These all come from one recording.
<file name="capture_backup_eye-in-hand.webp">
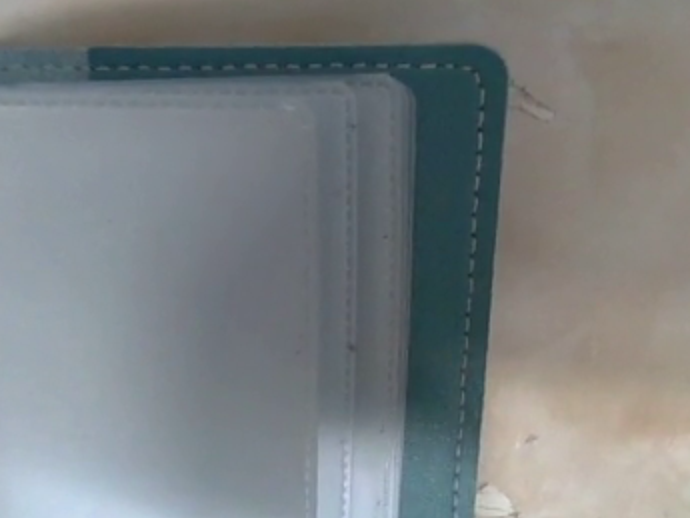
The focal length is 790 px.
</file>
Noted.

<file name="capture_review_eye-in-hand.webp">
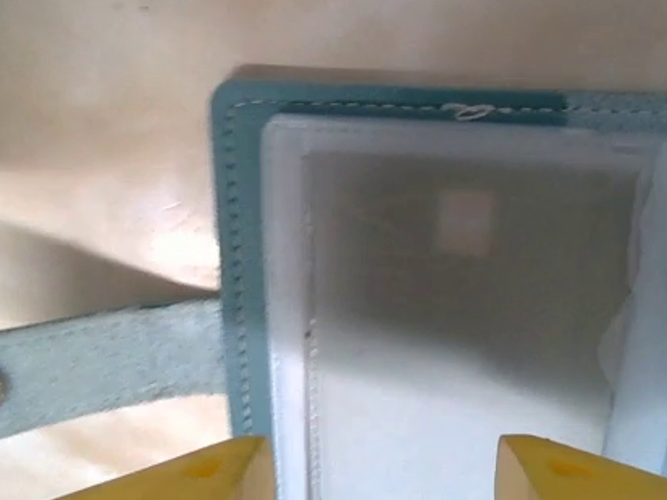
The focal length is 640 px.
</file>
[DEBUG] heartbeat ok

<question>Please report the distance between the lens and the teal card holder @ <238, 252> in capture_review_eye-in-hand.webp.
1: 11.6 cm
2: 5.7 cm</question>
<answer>1</answer>
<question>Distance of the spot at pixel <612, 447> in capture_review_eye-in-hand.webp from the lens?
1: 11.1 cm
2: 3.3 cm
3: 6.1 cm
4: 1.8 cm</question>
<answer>1</answer>
